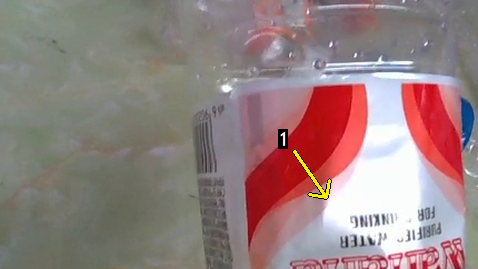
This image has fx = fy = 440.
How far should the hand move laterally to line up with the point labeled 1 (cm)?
0.5 centimeters to the right
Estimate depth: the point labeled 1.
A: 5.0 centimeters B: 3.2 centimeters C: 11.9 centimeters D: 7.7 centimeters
D
